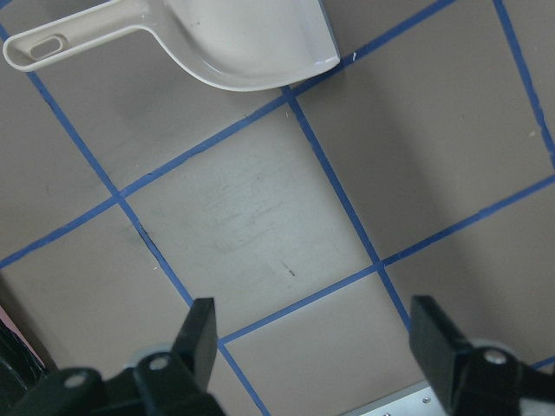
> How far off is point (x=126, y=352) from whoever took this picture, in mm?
555 millimeters
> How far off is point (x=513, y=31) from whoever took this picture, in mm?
434 millimeters
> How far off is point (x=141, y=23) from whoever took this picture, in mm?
398 millimeters
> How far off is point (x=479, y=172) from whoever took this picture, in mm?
479 millimeters
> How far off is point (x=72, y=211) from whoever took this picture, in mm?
496 millimeters
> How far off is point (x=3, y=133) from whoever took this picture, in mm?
469 millimeters
